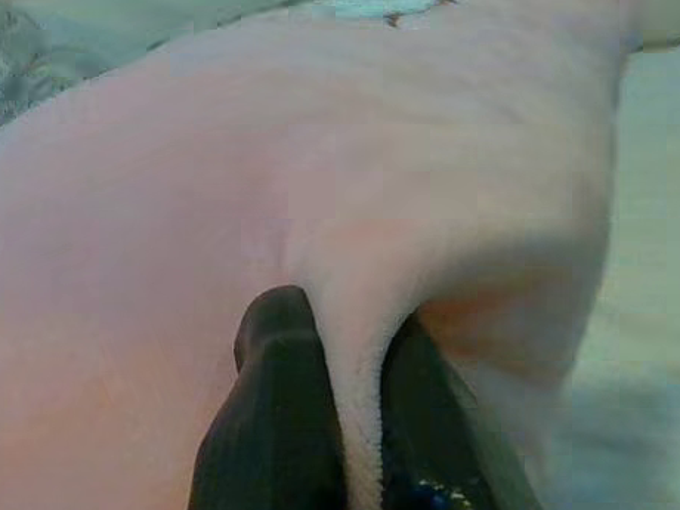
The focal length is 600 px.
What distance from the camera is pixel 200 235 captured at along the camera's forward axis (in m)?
0.117

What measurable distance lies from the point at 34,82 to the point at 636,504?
528mm

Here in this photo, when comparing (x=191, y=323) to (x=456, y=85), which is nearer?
(x=191, y=323)

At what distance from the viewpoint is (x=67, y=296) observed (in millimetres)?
111

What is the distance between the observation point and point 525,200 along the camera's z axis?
10.6 centimetres

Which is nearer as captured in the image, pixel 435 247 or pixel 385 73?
pixel 435 247

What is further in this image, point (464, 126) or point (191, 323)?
point (464, 126)

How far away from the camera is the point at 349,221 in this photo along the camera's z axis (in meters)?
0.094

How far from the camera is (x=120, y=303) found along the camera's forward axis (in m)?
0.109

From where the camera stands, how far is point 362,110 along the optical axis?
0.142 meters

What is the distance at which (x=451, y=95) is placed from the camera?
15.4 centimetres

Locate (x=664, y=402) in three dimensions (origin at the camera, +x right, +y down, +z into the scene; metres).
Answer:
(0.200, 0.092, 0.382)

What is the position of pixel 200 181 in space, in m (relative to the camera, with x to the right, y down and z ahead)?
(-0.030, -0.016, 0.127)

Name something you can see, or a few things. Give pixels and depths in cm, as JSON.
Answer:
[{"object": "pillow", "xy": [361, 380], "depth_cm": 6.6}]

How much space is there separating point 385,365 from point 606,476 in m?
0.332

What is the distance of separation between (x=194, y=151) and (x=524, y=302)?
3.01 inches

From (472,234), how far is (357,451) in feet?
0.134

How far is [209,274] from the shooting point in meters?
0.111
